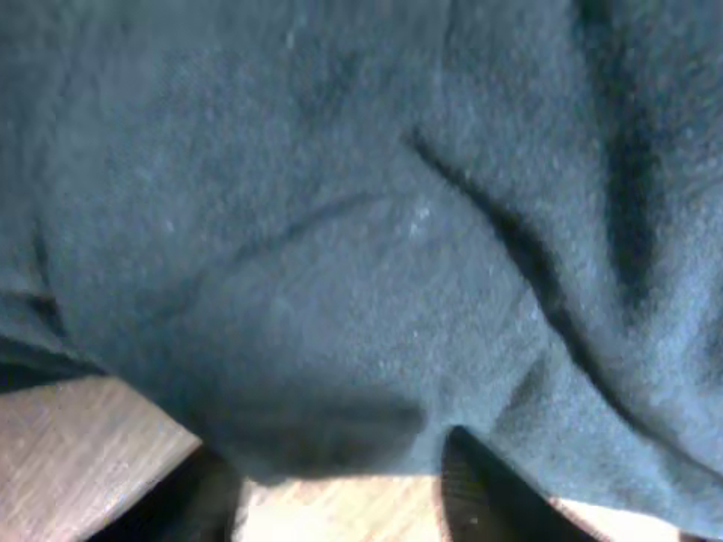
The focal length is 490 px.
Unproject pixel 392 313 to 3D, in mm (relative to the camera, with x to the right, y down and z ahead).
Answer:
(6, 8, 95)

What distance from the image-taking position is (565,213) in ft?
0.31

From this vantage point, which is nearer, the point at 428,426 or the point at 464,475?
the point at 464,475

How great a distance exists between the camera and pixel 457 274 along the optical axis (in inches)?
3.81

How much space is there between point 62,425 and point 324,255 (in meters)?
0.06

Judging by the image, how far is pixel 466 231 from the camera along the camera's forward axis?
96mm

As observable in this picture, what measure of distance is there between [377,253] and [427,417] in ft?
0.12

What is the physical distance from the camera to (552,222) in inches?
3.78

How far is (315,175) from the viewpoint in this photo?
0.289 ft

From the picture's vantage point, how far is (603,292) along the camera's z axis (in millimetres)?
100

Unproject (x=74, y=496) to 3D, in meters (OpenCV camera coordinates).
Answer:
(-0.061, 0.048, 0.100)

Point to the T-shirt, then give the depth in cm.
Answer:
(360, 211), 9.1 cm

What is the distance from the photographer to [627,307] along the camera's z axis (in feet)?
0.33

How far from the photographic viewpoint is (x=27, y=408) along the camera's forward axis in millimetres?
92

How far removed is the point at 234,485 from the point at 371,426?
3.0cm

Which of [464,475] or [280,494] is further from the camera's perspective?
[280,494]
